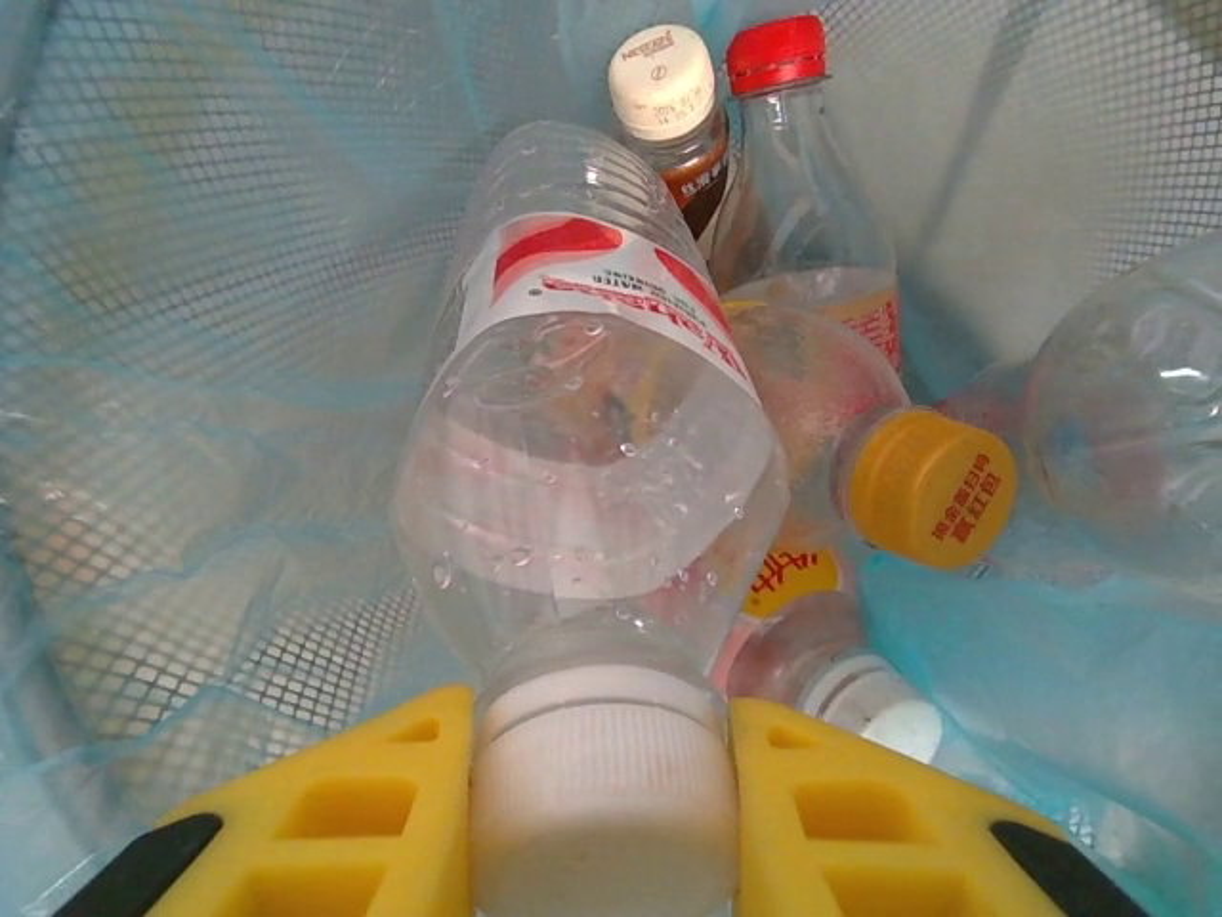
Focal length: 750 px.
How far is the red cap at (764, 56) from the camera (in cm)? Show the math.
True span ≈ 2.8 cm
Opposite edges: (728, 65), (823, 43)
Span in pixels = √((823 − 728)² + (65 − 43)²) = 98 px
Depth = focal length × true span / span in pixels = 750 × 2.8 / 98 = 21.4 cm
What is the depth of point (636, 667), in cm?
8.6
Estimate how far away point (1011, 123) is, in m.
0.203
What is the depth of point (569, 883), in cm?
7.1
